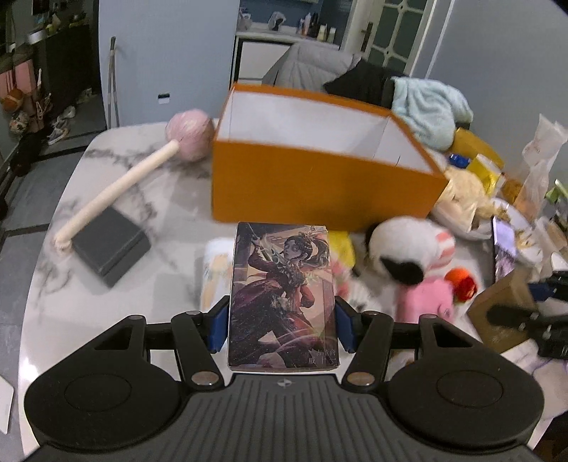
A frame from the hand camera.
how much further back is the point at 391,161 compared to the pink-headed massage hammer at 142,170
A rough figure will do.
The gap is 94 mm.
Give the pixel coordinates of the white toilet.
I don't see a white toilet.
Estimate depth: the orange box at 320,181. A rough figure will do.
285 mm, roughly.
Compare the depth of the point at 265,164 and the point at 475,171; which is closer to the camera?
I'd say the point at 265,164.
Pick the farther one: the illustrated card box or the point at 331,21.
My answer is the point at 331,21.
